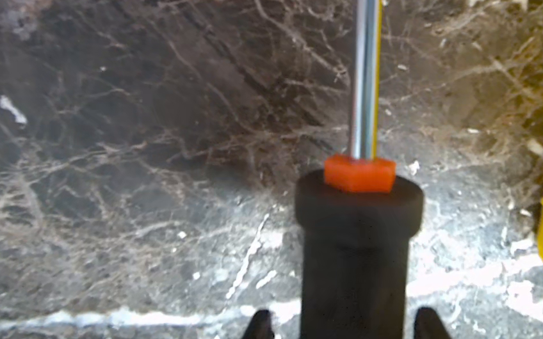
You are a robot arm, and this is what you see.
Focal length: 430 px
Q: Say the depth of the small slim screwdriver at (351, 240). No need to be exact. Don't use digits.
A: seventy-six millimetres
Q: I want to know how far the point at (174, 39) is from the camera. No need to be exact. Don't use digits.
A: one hundred thirty millimetres
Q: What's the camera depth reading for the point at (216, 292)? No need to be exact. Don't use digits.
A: one hundred fifty-seven millimetres
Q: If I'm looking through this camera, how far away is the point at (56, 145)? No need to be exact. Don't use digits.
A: one hundred forty-three millimetres
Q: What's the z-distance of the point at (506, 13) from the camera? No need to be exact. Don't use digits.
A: one hundred twenty millimetres
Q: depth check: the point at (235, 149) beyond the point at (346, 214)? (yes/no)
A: yes
